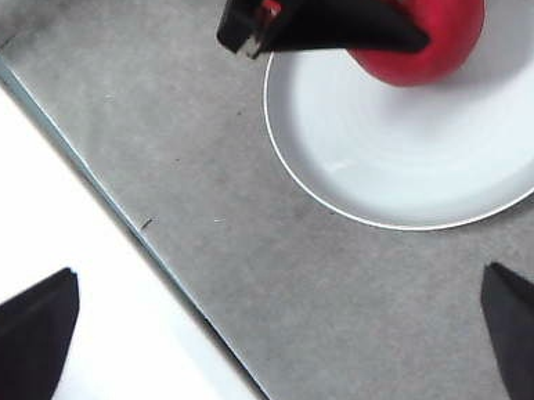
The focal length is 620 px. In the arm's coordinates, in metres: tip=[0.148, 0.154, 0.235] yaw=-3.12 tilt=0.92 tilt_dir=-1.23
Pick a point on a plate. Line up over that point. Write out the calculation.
Plate: pixel (437, 157)
Going straight down, the gripper lands at: (447, 395)
Offset right in the picture ≈ 0.011 m
Offset up in the picture ≈ 0.121 m
Picture right, in the arm's axes = (cos(yaw), sin(yaw)) = (cos(-3.12), sin(-3.12)) = (-1.000, -0.022)
Picture up, in the arm's axes = (-sin(yaw), cos(yaw)) = (0.022, -1.000)
Move = offset right × picture right + offset up × picture up = 0.011 × (-1.000, -0.022) + 0.121 × (0.022, -1.000) = (-0.008, -0.121) m
New position = tip + move = (0.148, 0.154) + (-0.008, -0.121) = (0.140, 0.033) m
Length of the move = √((-0.008)² + (-0.121)²) = 0.121 m
Lined up before moving (within 0.02 m)? 0.121 ≥ 0.02, so no
